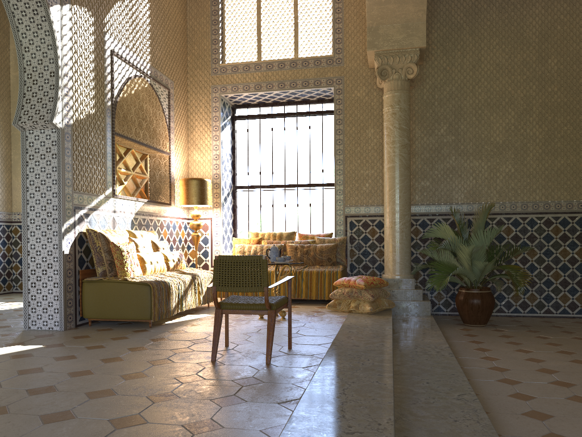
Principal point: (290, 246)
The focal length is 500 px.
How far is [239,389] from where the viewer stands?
4638 mm

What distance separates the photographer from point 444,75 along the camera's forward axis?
11.4 meters

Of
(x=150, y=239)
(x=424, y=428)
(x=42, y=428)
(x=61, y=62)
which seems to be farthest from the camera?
(x=150, y=239)

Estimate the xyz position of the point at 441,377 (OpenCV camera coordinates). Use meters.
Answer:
(1.69, 1.47, 5.66)

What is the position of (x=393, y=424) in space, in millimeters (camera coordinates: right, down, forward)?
(760, 1321, 3749)

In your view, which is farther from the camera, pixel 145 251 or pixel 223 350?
pixel 145 251

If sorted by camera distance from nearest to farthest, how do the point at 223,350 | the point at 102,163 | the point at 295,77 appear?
the point at 223,350 < the point at 102,163 < the point at 295,77

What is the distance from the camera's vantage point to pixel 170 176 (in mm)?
11518

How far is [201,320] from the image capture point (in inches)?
341

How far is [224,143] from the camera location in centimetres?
1269

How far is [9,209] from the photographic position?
13.5m

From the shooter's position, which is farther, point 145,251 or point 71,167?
point 145,251

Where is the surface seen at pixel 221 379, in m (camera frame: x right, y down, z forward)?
(-0.69, 1.31, 4.97)

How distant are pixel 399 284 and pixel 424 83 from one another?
4.66m

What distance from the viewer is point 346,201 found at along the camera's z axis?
11857 mm

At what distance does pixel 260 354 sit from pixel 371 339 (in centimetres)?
170

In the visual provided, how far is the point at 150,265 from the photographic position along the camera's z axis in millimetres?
8905

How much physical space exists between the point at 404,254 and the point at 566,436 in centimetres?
650

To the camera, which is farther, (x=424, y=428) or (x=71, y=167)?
(x=71, y=167)

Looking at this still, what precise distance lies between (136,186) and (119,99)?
1.94m

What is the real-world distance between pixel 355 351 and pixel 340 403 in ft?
6.51

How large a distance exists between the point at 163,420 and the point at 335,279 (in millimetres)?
7037

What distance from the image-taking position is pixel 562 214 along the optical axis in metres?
10.9
